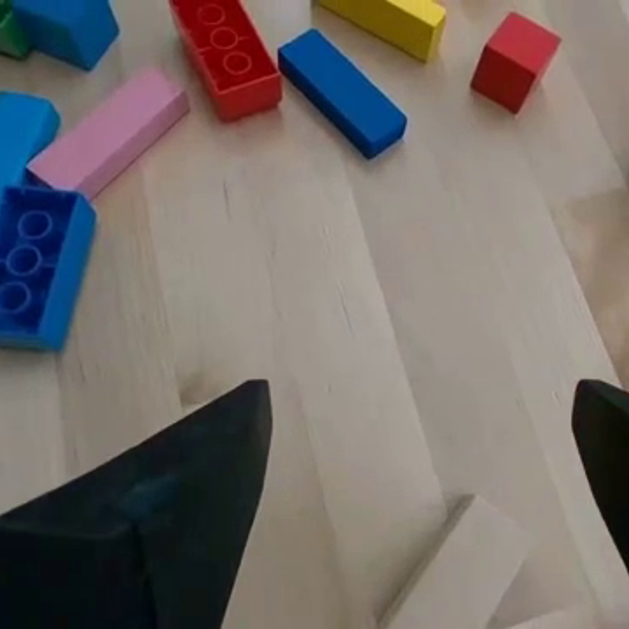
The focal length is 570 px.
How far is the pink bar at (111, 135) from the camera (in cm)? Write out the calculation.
True span ≈ 7.4 cm
Opposite edges: (54, 187), (172, 81)
Span in the image = √((172 − 54)² + (187 − 81)²) = 159 px
Distance from the camera = focal length × true span / span in the image = 570 × 7.4 / 159 = 26.5 cm
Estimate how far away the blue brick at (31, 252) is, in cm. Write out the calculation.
True span ≈ 6.7 cm
Opposite edges: (7, 345), (49, 188)
Span in the image = √((49 − 7)² + (345 − 188)²) = 163 px
Distance from the camera = focal length × true span / span in the image = 570 × 6.7 / 163 = 23.4 cm
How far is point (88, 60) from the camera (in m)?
0.28
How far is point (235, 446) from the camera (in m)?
0.08
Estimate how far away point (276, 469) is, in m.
0.23
